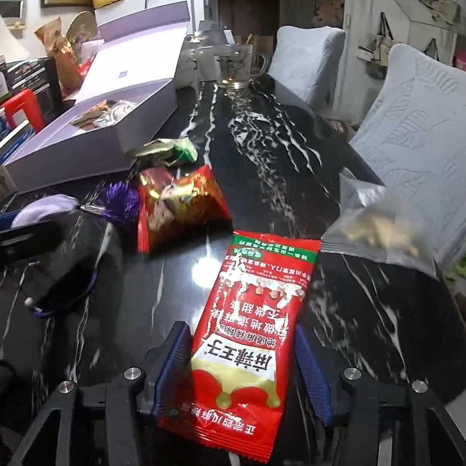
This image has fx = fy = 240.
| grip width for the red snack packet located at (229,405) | 49mm |
